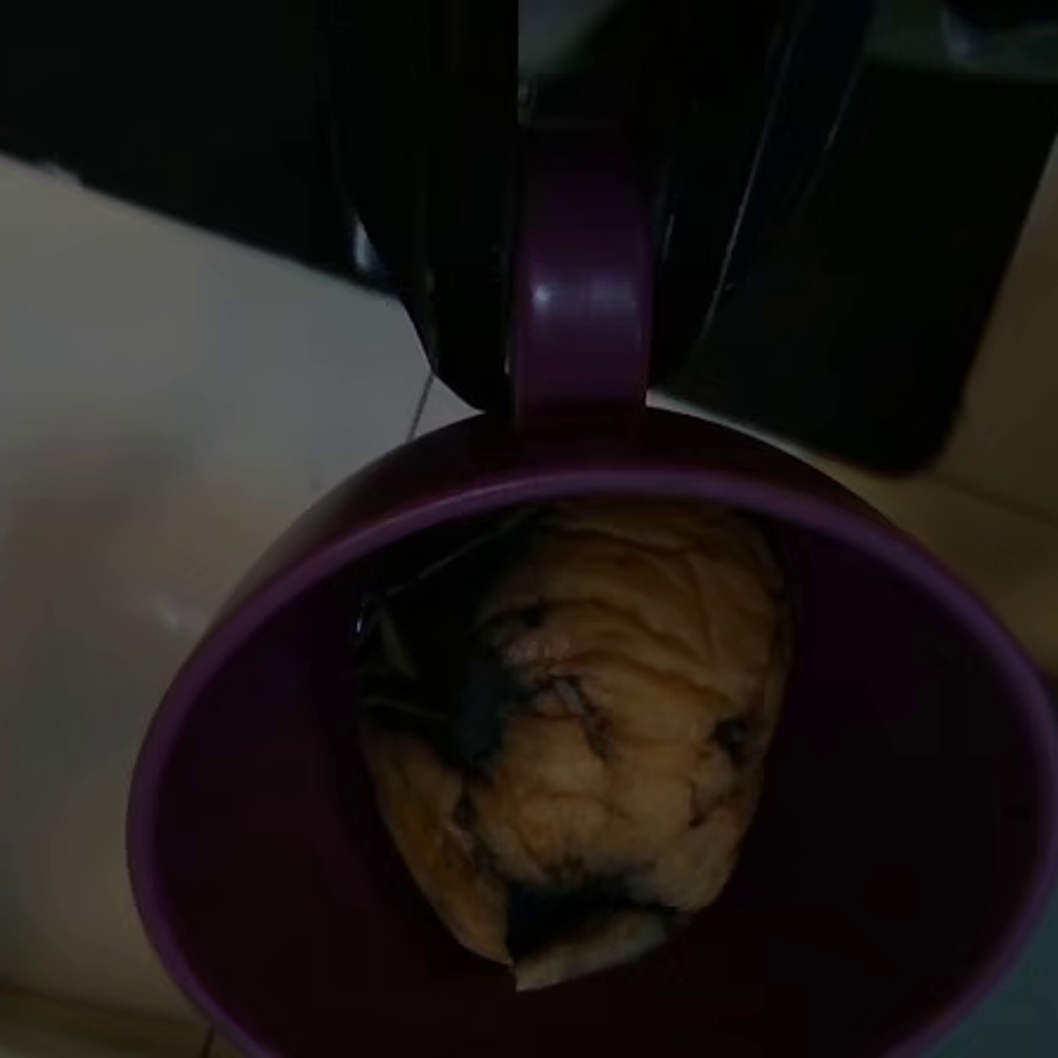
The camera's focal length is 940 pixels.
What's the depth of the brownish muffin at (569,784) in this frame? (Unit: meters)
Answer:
0.118
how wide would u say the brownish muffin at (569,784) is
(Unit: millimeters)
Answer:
64
